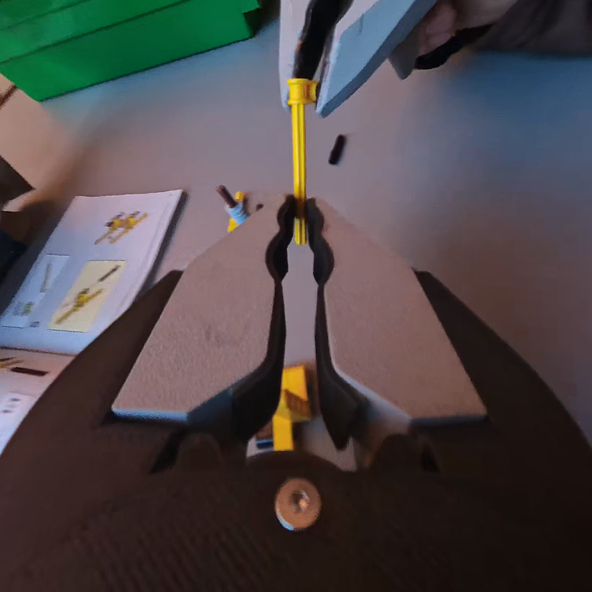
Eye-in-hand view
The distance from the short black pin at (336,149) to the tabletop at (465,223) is 9.4 cm.
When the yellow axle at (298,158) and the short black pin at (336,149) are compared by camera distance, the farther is the short black pin.
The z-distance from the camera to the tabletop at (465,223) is 19.5 cm.
